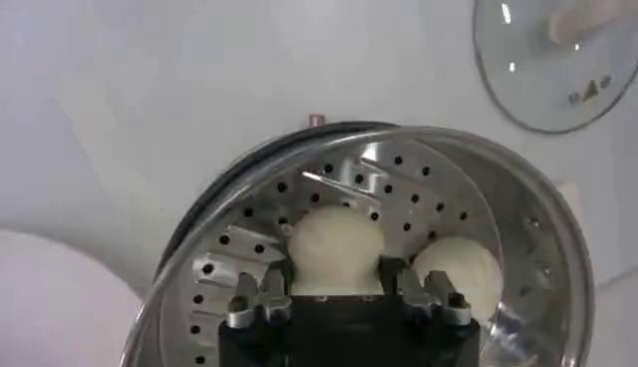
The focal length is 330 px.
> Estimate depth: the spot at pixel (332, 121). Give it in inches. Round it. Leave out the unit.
15
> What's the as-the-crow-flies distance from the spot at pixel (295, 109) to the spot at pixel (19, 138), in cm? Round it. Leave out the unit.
26
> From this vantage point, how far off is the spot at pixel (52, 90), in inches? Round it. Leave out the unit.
12
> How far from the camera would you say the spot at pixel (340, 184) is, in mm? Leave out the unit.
235
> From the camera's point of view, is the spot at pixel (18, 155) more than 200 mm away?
yes
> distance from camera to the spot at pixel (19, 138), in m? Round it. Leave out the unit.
0.30
